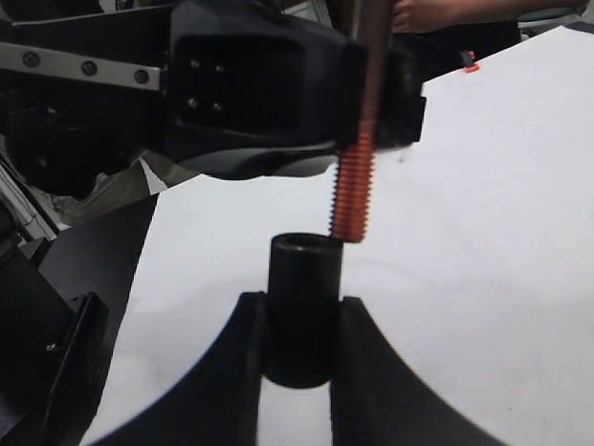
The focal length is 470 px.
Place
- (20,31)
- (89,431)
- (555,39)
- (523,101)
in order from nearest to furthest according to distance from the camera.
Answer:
(20,31), (89,431), (523,101), (555,39)

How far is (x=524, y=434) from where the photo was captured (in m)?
0.234

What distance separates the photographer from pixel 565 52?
1.739 ft

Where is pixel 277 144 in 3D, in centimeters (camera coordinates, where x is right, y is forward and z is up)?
(-0.5, 12.7, 2.2)

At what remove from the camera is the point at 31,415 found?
383 millimetres

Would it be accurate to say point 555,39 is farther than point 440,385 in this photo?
Yes

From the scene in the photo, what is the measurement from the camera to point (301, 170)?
0.484ft

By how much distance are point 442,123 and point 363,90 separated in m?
0.427

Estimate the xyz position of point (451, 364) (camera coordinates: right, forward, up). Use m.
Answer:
(0.091, 0.280, -0.083)

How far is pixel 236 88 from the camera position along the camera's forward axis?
126mm

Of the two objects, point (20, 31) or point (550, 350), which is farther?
point (550, 350)

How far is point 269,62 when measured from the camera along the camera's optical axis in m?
0.121

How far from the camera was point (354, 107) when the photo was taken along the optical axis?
11.6 centimetres

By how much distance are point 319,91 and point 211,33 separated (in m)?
0.032

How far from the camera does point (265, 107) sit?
0.413 feet

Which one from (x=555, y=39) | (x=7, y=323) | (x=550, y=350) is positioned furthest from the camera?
(x=555, y=39)

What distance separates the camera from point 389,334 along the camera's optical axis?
315mm

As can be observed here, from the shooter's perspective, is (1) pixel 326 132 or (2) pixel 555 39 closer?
(1) pixel 326 132

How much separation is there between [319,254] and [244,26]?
60mm

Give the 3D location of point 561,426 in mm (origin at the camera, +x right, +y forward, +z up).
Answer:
(128, 230, -98)

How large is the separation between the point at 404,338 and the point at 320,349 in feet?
0.692

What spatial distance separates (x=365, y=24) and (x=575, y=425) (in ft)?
0.718

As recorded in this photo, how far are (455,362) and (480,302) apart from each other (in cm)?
4.7
